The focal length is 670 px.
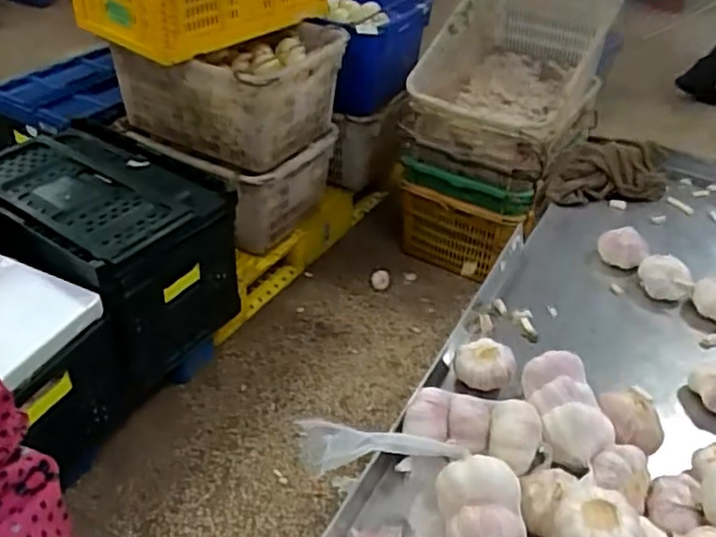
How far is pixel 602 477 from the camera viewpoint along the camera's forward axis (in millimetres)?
569

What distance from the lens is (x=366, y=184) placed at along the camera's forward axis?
2370mm

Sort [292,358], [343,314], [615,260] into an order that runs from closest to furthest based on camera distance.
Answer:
[615,260] < [292,358] < [343,314]

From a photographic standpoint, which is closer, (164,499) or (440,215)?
(164,499)

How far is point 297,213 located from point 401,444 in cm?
150.9

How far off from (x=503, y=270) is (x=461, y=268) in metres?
1.33

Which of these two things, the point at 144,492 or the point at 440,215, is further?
the point at 440,215

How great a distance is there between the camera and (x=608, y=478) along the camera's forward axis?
0.57 m

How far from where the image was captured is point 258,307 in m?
2.02

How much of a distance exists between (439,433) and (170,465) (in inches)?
46.78

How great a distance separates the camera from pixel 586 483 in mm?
562

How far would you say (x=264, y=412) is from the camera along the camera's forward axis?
1.74 meters

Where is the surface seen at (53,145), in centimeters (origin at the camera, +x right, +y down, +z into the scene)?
(-79.3, -31.9, 169.5)

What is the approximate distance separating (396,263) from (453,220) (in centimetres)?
33.9

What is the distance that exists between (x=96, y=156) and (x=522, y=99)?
1309 mm

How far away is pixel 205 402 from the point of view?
1.75m

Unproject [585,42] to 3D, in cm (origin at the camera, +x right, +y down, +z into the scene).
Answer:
(67.9, -67.7, 205.1)

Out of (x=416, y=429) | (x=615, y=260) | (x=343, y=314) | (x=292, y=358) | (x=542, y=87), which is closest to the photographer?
(x=416, y=429)

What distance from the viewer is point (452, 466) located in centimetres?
56.7

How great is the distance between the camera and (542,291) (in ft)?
2.82

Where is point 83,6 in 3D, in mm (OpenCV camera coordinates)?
(-725, -691, 1722)

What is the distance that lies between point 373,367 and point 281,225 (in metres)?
0.51

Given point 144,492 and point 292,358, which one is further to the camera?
point 292,358
